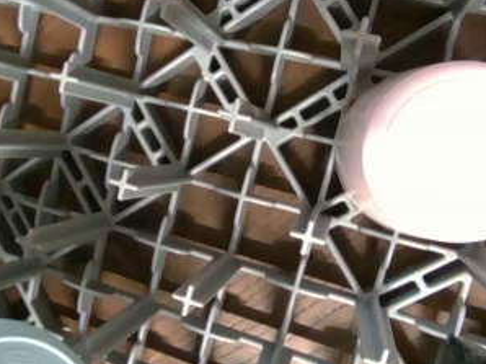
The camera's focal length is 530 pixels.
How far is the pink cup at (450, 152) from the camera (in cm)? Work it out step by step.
Actual size ≈ 5.8 cm
Edges: (450, 62), (450, 242)
Size in the image = 242 - 62 = 180 px
Distance = focal length × actual size / size in the image = 530 × 5.8 / 180 = 17.1 cm
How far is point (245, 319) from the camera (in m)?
0.30
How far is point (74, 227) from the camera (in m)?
0.27
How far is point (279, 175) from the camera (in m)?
0.28
